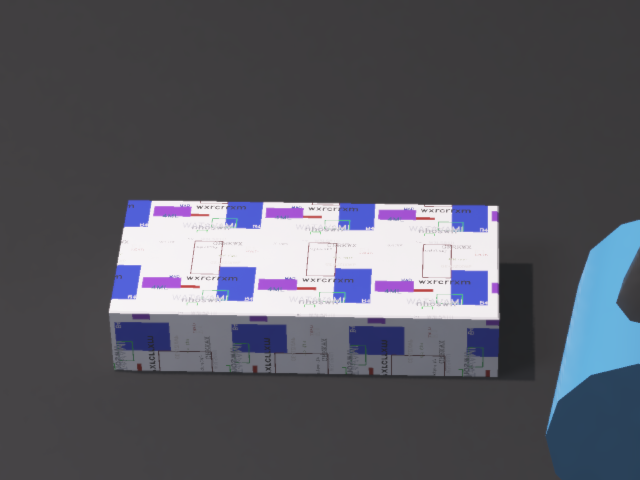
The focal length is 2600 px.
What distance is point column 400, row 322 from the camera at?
Around 119 cm.

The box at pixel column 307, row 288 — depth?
Around 120 cm.

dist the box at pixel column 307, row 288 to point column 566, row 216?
Around 17 cm.

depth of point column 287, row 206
Around 125 cm.

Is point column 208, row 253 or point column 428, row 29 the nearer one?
Point column 208, row 253.

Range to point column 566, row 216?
Around 130 cm.

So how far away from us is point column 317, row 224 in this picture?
Around 124 cm.

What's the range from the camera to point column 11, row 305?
Around 125 cm.

